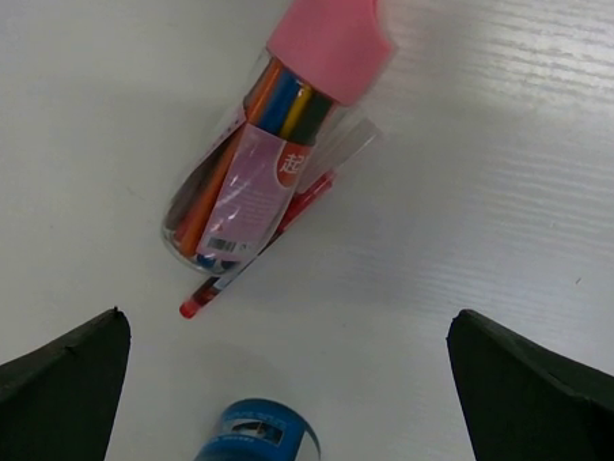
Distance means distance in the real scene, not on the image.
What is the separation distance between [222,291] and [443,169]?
0.422 ft

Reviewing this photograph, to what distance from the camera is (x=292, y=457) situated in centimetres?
26.8

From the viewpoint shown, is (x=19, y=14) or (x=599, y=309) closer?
(x=599, y=309)

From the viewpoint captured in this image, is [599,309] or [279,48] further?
[599,309]

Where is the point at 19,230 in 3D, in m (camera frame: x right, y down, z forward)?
(-0.164, 0.000, 0.300)

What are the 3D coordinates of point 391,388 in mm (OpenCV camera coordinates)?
(44, 82, 276)

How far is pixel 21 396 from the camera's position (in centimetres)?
8.8

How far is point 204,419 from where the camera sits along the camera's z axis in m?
0.312

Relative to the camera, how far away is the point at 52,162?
28.1 cm

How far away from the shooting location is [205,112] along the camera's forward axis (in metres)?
0.253

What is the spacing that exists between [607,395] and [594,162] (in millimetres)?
161

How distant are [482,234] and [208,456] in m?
0.169

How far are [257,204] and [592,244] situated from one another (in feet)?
0.475

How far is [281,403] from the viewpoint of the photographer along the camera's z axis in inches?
11.64

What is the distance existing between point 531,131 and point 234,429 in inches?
7.96

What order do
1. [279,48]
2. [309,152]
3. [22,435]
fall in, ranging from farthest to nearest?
[309,152], [279,48], [22,435]

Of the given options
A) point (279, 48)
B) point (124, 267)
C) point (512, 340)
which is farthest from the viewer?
point (124, 267)

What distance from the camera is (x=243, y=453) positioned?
10.09 inches

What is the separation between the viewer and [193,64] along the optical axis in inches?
9.72

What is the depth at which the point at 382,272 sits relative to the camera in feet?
0.844

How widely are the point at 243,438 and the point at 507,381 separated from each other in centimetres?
18.9

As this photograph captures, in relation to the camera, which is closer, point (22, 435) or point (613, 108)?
point (22, 435)

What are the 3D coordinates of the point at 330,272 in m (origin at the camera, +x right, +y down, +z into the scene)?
(0.012, 0.021, 0.263)
